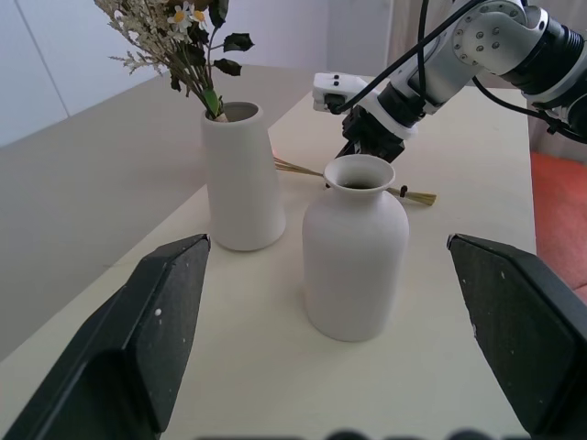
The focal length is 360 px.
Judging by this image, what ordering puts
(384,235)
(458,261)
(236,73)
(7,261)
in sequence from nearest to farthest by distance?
(458,261), (384,235), (236,73), (7,261)

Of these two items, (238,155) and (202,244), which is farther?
(238,155)

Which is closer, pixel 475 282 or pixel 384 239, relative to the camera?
pixel 475 282

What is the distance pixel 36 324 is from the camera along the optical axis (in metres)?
0.32

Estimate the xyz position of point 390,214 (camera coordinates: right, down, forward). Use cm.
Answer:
(6.5, -0.5, 24.3)

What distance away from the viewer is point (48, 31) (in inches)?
24.71

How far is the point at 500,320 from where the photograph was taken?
7.8 centimetres

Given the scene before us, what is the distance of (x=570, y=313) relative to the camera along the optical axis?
0.202 ft

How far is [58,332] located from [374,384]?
10.84 inches

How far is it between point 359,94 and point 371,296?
204mm

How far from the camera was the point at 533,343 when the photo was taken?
6.7 centimetres

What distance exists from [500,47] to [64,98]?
73.0cm

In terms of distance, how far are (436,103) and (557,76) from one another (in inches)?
3.97

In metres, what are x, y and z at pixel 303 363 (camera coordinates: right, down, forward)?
(0.007, 0.111, 0.282)

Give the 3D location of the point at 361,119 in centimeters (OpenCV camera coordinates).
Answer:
(7.2, -11.0, 38.4)

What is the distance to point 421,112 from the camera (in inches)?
14.61

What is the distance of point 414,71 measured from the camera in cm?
34.7

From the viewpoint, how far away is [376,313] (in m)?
0.28

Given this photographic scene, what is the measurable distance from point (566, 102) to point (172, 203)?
1.409ft

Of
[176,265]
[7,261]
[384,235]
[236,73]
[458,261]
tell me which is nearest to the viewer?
[176,265]

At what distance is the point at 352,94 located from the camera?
0.38 metres

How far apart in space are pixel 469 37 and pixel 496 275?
0.30 meters

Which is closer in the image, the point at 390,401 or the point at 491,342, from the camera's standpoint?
the point at 491,342
